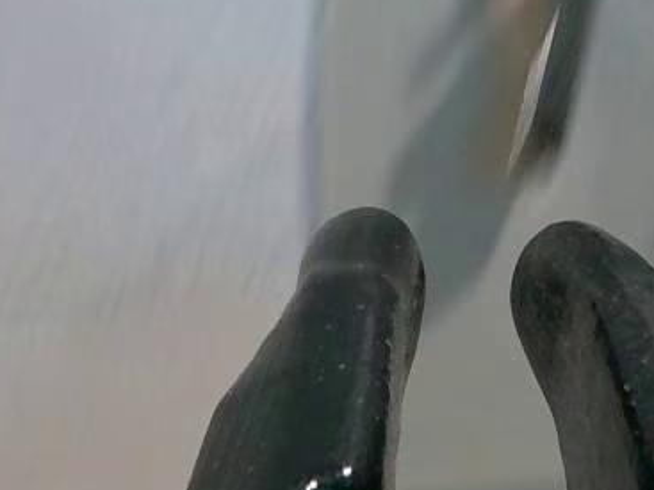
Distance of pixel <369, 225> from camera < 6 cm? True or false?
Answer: False
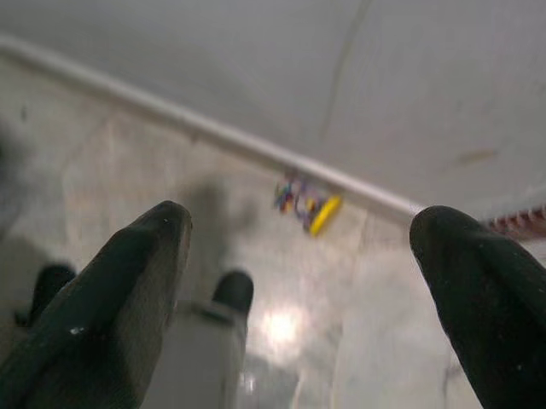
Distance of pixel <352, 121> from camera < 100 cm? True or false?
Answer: True
